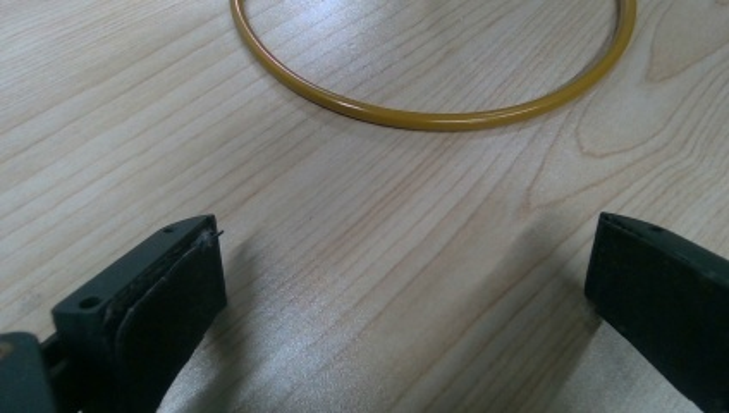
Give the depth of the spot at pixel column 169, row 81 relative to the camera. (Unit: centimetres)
17.9 cm.

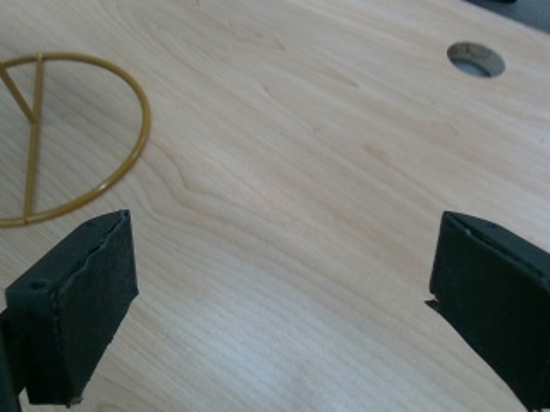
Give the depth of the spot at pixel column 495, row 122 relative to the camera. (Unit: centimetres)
29.7 cm.

